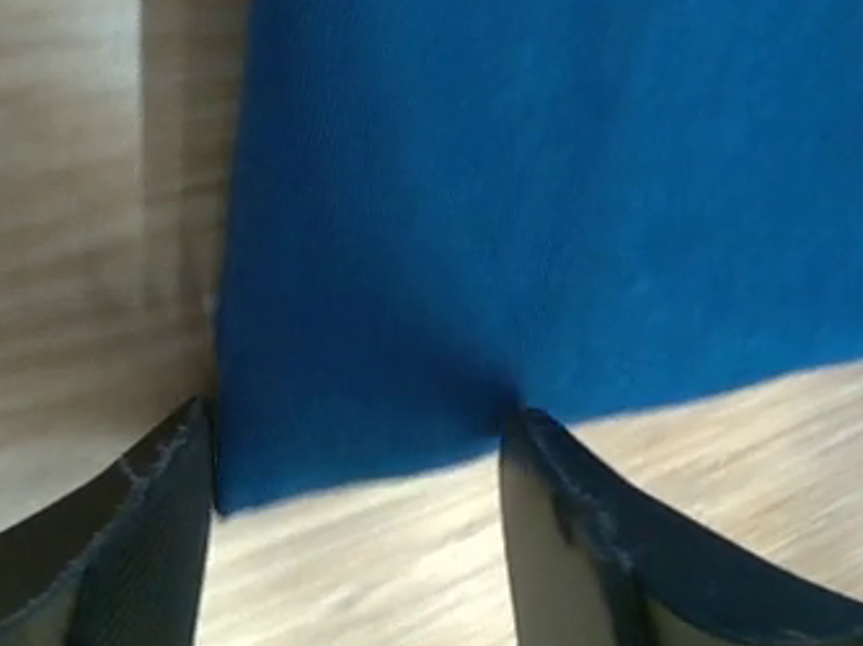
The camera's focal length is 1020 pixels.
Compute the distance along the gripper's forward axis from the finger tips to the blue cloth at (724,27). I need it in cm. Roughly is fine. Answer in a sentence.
The blue cloth is 6 cm ahead.
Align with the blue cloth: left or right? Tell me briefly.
Right!
